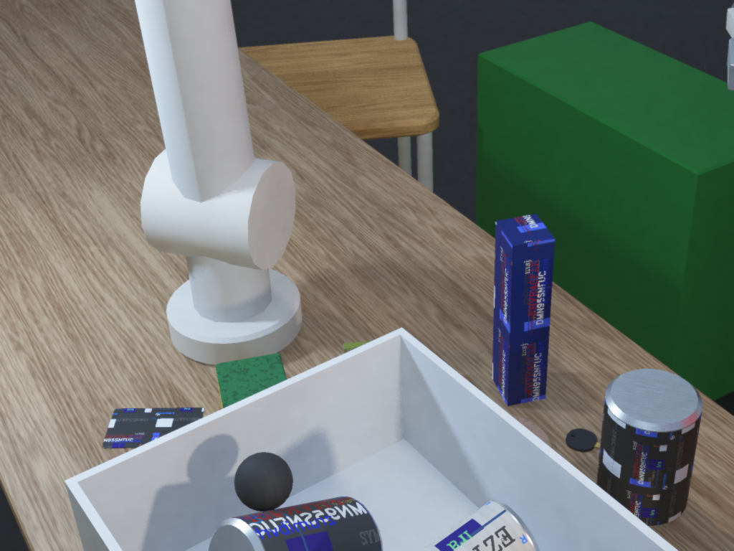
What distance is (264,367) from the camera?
1.016m

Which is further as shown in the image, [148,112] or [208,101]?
[148,112]

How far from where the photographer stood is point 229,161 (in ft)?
3.244

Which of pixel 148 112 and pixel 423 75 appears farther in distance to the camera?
pixel 423 75

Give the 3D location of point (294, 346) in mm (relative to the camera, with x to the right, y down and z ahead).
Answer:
(-73, 71, 1107)

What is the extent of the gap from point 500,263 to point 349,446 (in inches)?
8.11

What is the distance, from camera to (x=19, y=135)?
153.8 cm

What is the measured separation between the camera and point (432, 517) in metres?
0.901

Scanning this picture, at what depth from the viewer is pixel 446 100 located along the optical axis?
3.100 m

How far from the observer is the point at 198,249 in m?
1.032

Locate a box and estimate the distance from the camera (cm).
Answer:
[522, 308], 95.5 cm

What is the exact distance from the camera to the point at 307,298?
1.175 metres

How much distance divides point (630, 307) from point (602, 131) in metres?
0.315

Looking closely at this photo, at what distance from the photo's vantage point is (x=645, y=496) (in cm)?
86.2

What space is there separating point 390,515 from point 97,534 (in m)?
0.256

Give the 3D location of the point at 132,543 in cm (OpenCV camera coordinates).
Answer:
(-18.1, 20.7, 84.7)

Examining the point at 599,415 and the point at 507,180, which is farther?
the point at 507,180

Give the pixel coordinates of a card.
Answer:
[146, 425]

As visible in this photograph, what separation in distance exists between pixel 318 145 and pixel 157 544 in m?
0.728
